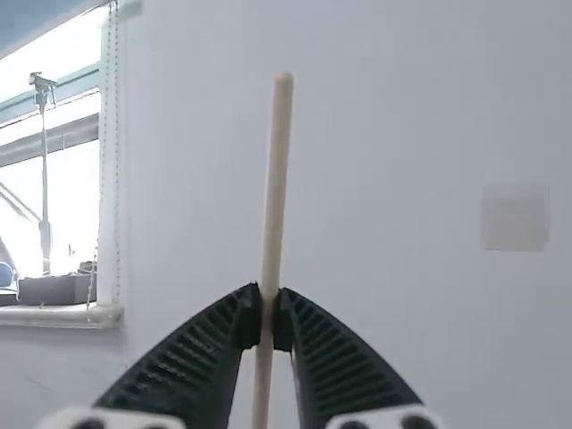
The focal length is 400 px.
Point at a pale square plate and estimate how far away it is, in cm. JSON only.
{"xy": [514, 217], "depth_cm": 40.2}
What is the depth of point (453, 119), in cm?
43.3
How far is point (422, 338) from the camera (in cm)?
43.5
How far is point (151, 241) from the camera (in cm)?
62.9
